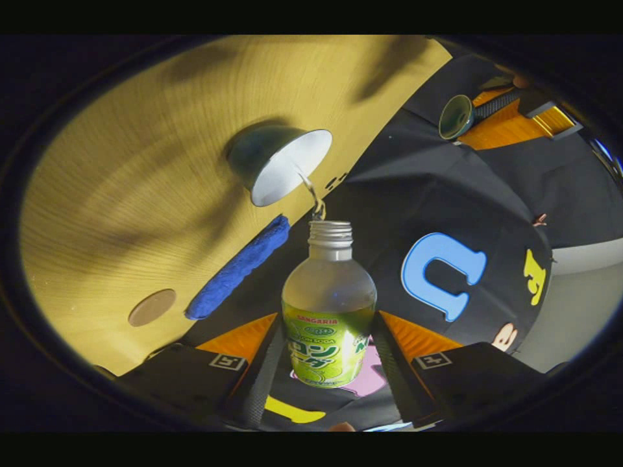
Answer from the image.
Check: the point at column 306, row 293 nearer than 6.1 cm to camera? no
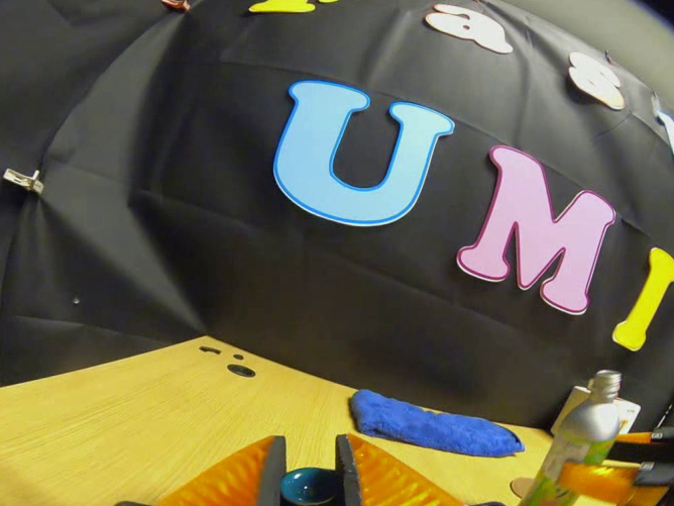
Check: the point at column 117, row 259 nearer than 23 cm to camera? no
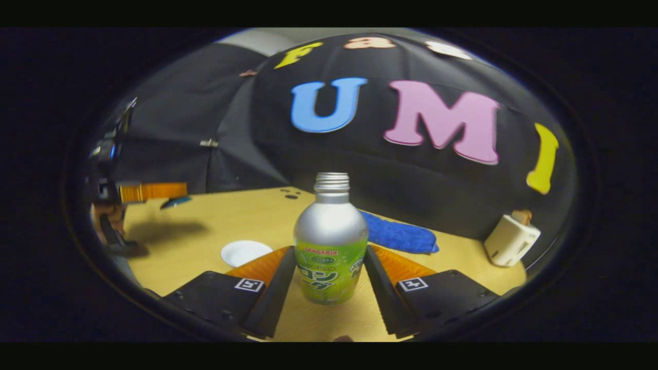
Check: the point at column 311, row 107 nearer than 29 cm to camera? no
